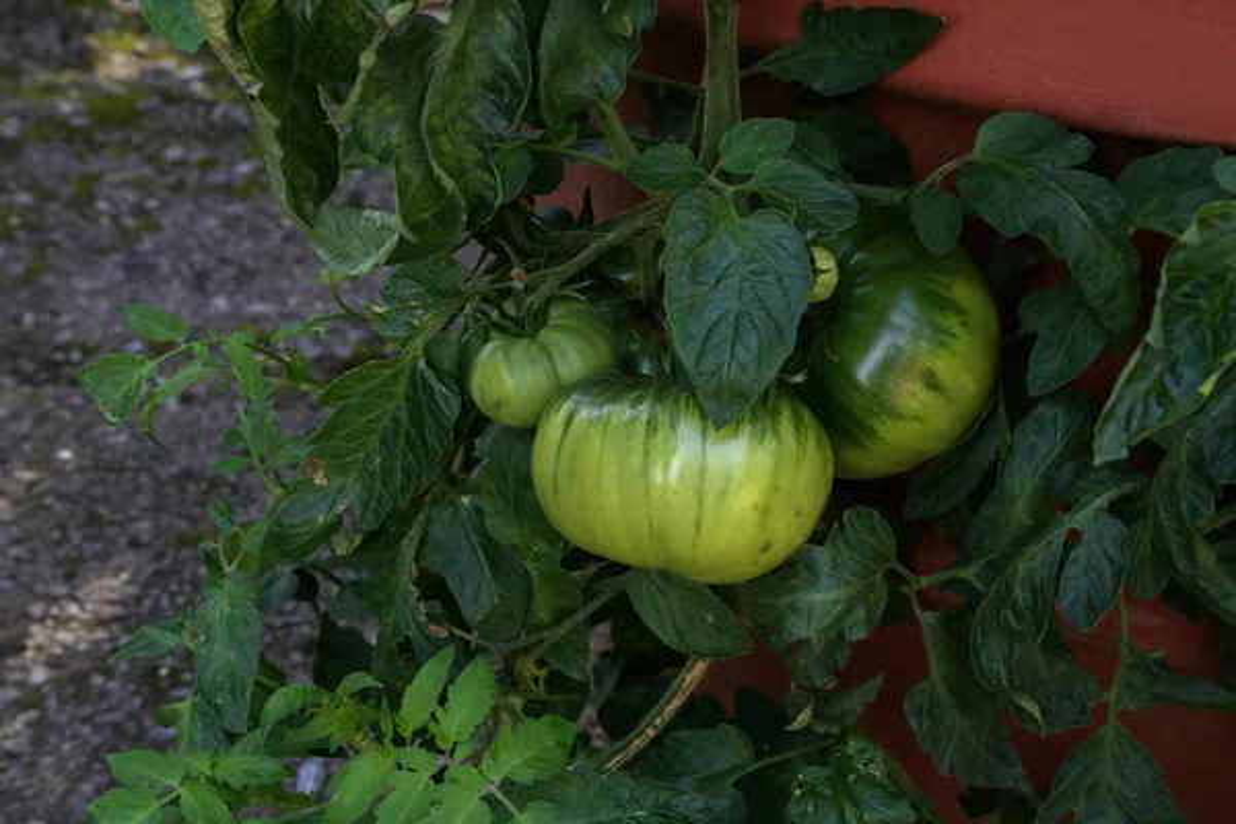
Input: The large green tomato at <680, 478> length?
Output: approx. 9.2 centimetres
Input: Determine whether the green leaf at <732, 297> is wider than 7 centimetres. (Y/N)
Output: N
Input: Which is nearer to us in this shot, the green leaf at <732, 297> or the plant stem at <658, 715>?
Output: the green leaf
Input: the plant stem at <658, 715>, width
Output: approx. 0.7 centimetres
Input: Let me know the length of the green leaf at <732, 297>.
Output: approx. 6.3 centimetres
